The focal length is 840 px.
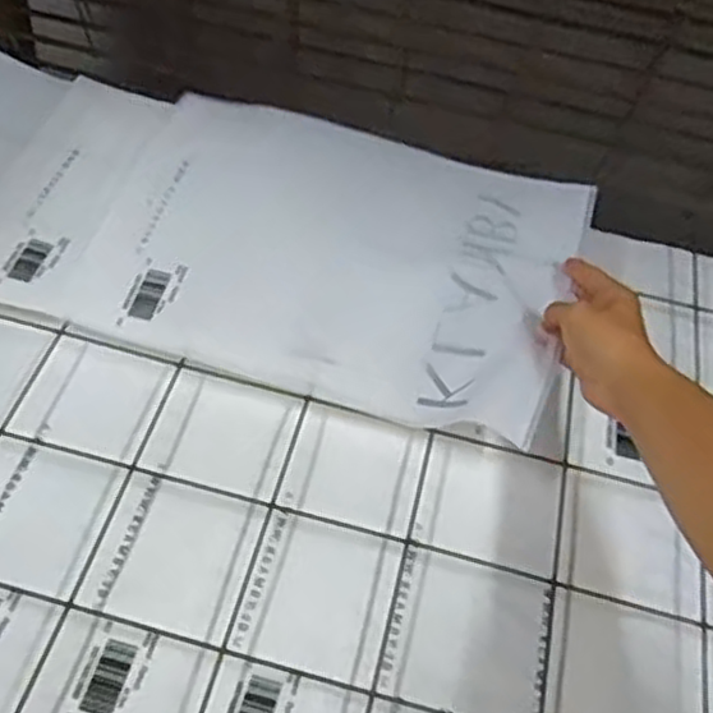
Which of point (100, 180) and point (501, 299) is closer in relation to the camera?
point (501, 299)

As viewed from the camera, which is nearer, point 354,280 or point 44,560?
point 44,560

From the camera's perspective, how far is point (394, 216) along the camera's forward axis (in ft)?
2.39

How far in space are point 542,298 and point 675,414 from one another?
17.2cm

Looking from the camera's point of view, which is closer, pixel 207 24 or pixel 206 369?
pixel 206 369

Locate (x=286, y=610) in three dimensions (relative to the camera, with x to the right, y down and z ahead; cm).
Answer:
(-4.7, 16.9, 54.9)

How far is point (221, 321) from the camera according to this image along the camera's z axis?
66.7 centimetres

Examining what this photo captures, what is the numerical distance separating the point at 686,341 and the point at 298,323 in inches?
13.40

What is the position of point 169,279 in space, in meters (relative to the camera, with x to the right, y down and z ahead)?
(-0.152, -0.061, 0.674)

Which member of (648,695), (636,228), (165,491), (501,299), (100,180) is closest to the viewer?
(648,695)

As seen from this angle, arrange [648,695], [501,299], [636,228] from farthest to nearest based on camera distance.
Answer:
[636,228]
[501,299]
[648,695]

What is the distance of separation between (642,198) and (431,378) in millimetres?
326

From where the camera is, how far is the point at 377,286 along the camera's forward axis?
683 mm

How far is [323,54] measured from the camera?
80.1 centimetres

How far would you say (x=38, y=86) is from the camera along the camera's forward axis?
836 mm

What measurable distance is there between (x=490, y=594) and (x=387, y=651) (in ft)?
0.27

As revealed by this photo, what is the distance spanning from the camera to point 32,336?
2.120ft

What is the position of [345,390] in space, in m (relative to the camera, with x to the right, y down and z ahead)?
(-0.010, 0.027, 0.647)

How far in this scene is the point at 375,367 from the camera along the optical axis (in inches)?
25.78

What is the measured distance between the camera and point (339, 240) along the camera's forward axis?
2.296 feet

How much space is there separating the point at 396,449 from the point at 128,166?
0.36 m

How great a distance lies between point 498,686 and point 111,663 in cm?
24.6

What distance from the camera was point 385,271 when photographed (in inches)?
27.16
